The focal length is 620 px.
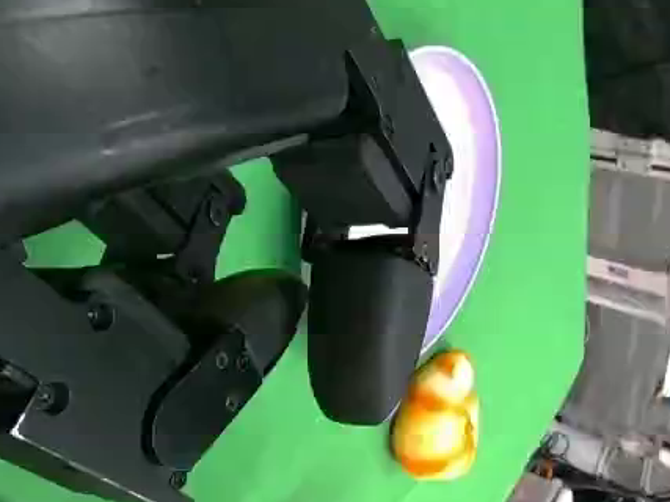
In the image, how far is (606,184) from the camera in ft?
9.52

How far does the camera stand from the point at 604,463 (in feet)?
8.96

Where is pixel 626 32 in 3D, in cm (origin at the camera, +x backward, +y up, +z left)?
(-98.3, 35.1, -46.6)

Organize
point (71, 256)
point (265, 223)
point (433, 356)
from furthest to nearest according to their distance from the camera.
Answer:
point (433, 356) > point (265, 223) > point (71, 256)

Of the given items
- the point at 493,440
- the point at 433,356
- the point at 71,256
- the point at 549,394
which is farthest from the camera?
the point at 549,394

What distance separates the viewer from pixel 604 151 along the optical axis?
115.5 centimetres

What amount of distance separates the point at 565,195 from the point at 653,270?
87.9 centimetres

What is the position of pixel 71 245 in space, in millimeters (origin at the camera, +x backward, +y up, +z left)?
(-234, 2, 98)

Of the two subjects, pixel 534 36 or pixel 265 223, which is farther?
pixel 534 36

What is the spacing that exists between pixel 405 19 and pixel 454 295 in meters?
0.19

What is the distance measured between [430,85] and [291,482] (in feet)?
0.85

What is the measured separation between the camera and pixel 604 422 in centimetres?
318.6

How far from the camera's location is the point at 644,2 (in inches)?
36.95

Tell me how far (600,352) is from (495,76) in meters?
3.30

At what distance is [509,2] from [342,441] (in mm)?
339

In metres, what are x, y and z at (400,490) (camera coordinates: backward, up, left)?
(-0.511, -0.204, -0.056)

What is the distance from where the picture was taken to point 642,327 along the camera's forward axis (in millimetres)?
3248

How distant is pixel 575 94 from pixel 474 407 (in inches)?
12.62

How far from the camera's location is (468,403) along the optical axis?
0.49 metres

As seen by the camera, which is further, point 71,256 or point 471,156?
point 471,156

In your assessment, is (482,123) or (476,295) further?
(476,295)

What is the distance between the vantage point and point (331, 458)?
414 millimetres

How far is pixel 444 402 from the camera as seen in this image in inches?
18.33
